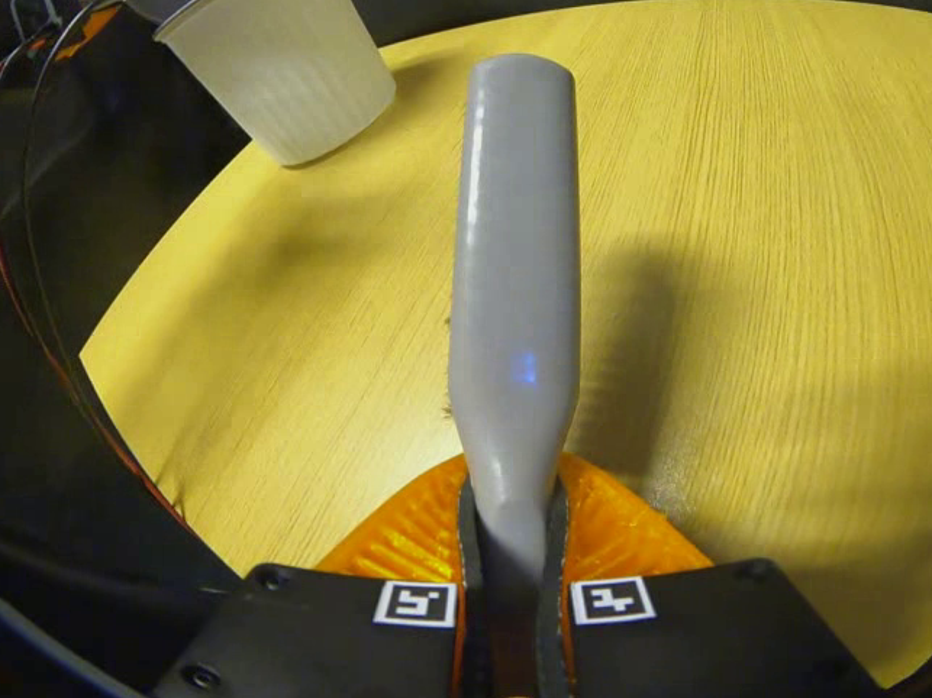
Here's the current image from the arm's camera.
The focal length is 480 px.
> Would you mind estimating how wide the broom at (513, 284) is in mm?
Probably around 29 mm.
